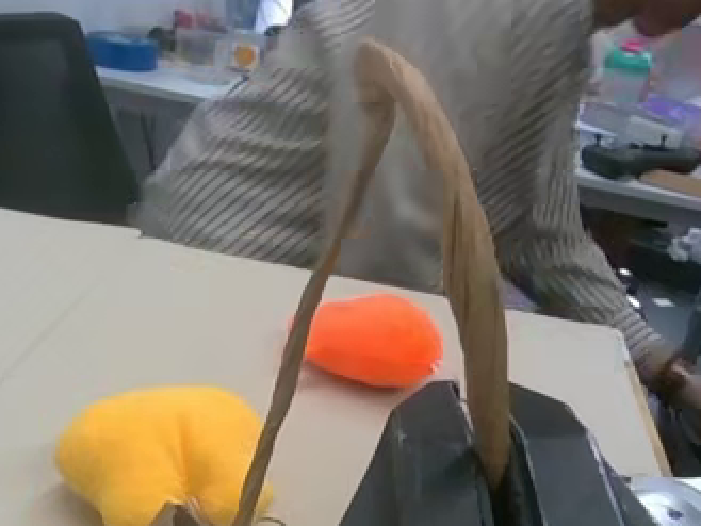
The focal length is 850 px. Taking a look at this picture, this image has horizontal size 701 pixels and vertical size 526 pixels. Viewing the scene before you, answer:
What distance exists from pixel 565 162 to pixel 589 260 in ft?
0.37

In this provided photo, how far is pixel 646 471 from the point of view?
52.6cm

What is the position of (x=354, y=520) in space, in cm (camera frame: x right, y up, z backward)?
(0.0, -2.2, -7.0)

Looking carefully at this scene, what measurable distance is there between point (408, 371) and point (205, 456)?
19.4 cm

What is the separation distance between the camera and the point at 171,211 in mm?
896

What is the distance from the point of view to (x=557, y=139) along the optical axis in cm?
89.3

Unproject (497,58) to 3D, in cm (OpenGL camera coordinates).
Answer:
(14.0, 19.3, -82.3)

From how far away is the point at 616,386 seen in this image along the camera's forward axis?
627 millimetres

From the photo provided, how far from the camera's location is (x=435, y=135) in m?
0.09

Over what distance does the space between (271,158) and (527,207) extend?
0.908 ft

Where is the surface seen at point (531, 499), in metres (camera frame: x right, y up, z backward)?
(0.015, -0.020, -0.069)

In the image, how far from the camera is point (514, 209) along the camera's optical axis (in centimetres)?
90.8

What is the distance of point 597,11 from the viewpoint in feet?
3.05

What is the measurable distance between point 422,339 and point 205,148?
41.4 cm

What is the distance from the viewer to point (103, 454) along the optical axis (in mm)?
391

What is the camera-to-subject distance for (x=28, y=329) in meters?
0.58

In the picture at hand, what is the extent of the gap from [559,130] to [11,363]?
59.3cm

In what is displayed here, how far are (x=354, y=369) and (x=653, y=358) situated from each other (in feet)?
1.54
